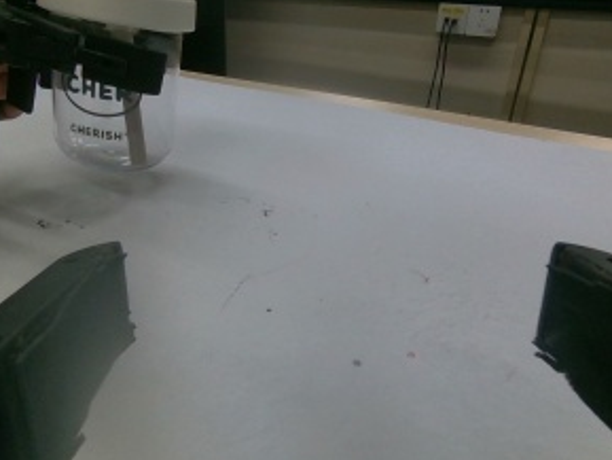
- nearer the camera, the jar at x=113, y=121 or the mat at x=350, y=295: mat
